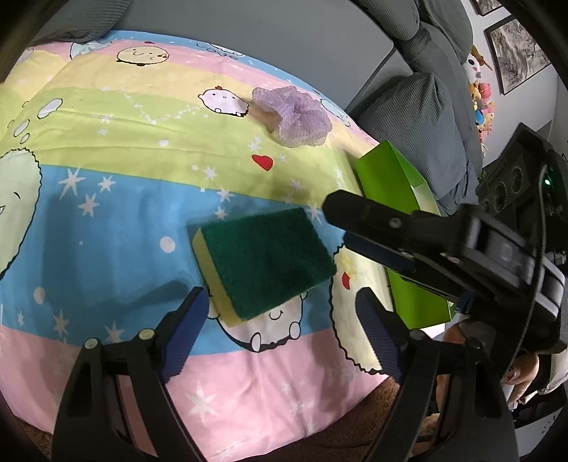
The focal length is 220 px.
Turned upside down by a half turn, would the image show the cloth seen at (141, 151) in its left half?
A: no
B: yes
A: no
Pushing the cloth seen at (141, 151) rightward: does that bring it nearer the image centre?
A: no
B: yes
B: yes
